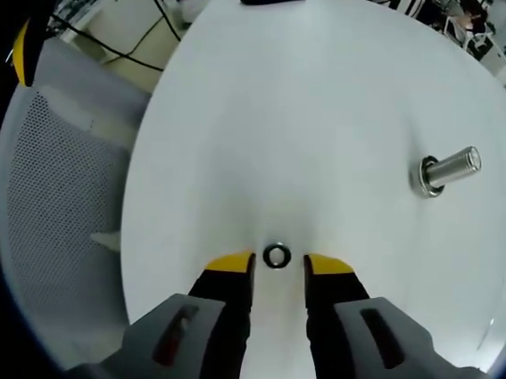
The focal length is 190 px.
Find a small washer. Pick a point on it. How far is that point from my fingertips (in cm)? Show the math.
Where the fingertips would meet: at (276, 260), depth ≈ 12.5 cm
Small washer: at (277, 257), depth ≈ 12.1 cm
Ahead = object depth - fingertip depth = 12.1 - 12.5 = -0.4 cm
Right of the fingertips ≈ 0.1 cm
Down from the fingertips ≈ -0.5 cm
Distance = √(ahead² + right² + down²) = √((-0.4)² + 0.1² + (-0.5)²) = 0.6 cm
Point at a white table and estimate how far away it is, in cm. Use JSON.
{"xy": [336, 89], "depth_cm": 15.5}
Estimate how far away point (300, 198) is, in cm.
13.1
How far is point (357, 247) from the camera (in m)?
0.120
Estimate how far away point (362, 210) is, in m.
0.127
